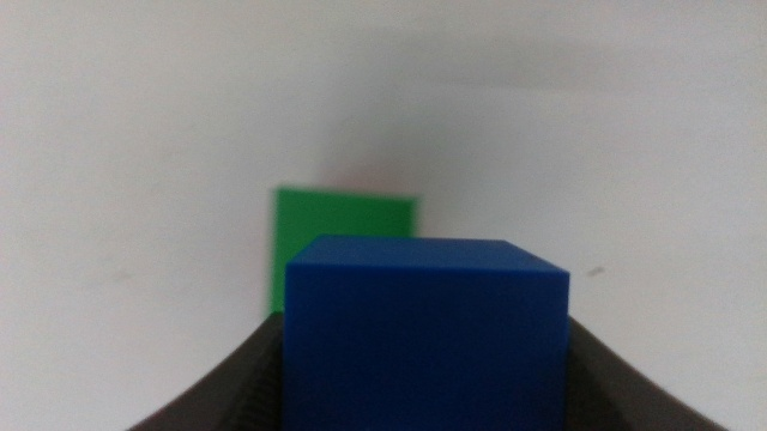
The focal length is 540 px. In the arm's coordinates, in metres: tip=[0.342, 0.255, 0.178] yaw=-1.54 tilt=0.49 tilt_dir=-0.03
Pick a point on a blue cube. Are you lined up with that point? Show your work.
Blue cube: pixel (424, 348)
Where the gripper would land: (409, 364)
Offset right in the picture ≈ 0.001 m
Offset up in the picture ≈ 0.006 m
Picture right, in the arm's axes = (cos(yaw), sin(yaw)) = (cos(-1.54), sin(-1.54)) = (0.031, -1.000)
Picture up, in the arm's axes = (-sin(yaw), cos(yaw)) = (1.000, 0.031)
Move = offset right × picture right + offset up × picture up = 0.001 × (0.031, -1.000) + 0.006 × (1.000, 0.031) = (0.006, -0.001) m
New position = tip + move = (0.342, 0.255) + (0.006, -0.001) = (0.348, 0.254) m
Length of the move = √(0.006² + (-0.001)²) = 0.006 m
Lined up (within 0.02 m)? 0.006 < 0.02, so yes
